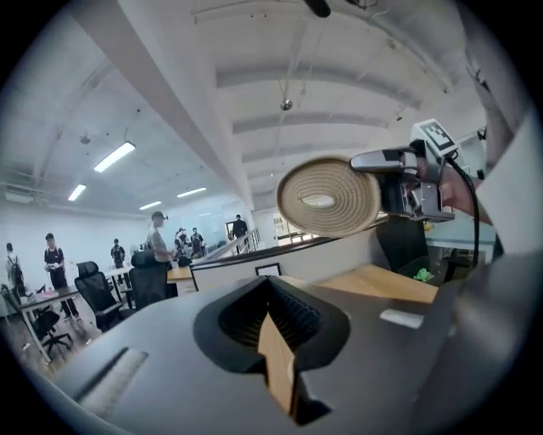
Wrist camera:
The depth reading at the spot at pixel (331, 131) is 13 ft.
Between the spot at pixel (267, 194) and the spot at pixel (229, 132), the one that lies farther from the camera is the spot at pixel (267, 194).
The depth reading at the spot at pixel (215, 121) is 5 ft.
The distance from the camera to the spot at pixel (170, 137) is 8 ft.
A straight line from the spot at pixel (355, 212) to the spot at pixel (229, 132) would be 12 ft long.
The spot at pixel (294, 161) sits 18 ft from the camera.
